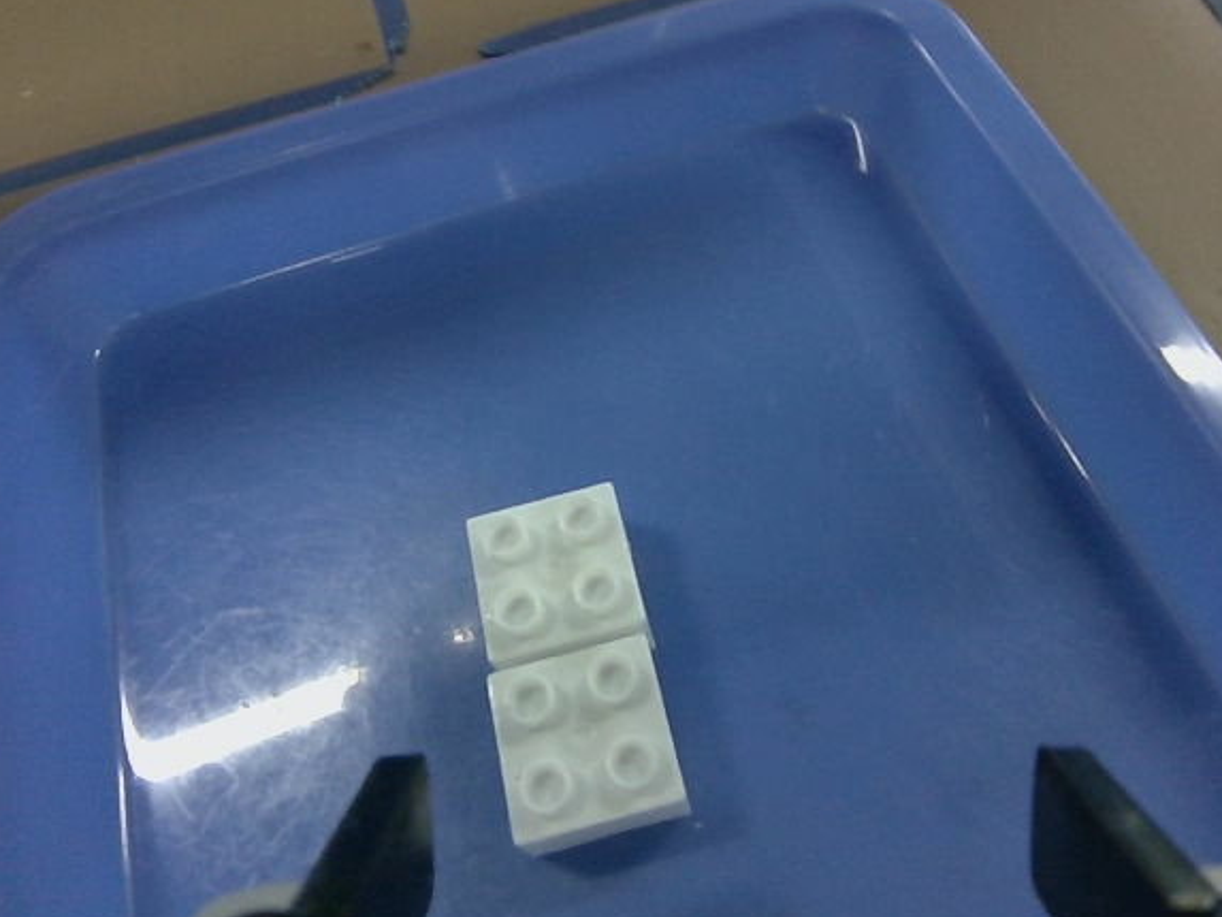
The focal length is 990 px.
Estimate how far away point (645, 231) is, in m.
0.27
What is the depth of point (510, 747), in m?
0.19
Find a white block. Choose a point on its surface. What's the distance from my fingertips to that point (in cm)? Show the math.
Where the fingertips would meet: pixel (725, 775), depth ≈ 16.0 cm
White block: pixel (579, 717), depth ≈ 18.8 cm
Forward = object depth - fingertip depth = 18.8 - 16.0 = 2.8 cm
Right of the fingertips ≈ -2.6 cm
Down from the fingertips ≈ -0.1 cm
Total distance = √(forward² + right² + down²) = √(2.8² + (-2.6)² + (-0.1)²) = 3.8 cm
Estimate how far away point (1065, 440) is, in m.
0.23
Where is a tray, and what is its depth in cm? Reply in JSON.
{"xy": [756, 259], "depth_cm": 26.4}
